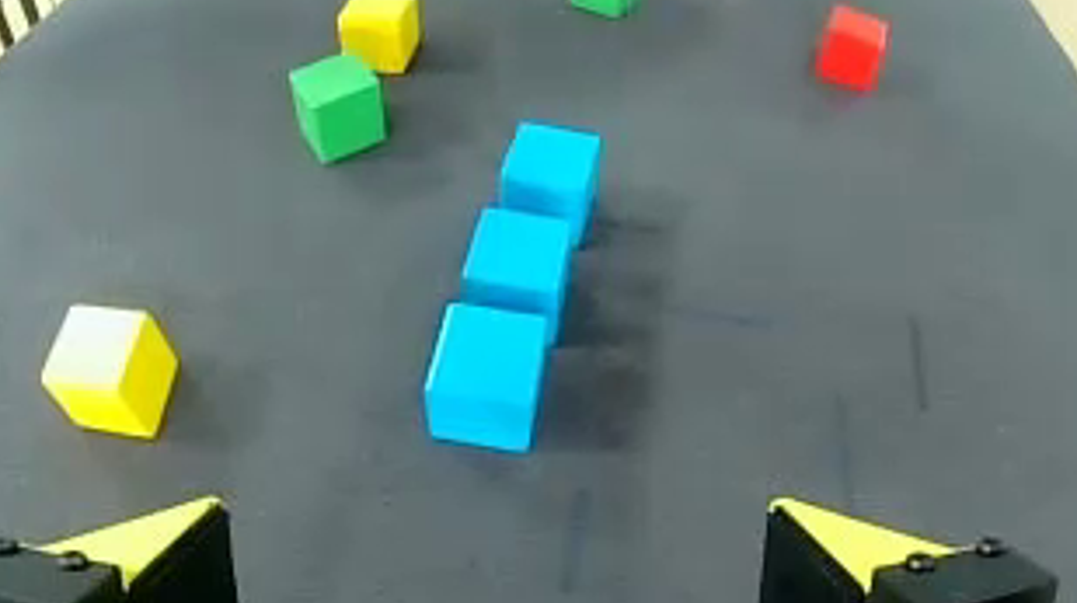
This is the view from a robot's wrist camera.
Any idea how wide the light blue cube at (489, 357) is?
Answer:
3.0 cm
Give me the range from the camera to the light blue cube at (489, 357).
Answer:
20.1 cm
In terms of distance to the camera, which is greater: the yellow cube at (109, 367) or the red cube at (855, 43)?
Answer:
the red cube
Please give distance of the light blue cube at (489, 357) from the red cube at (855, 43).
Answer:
25.4 cm
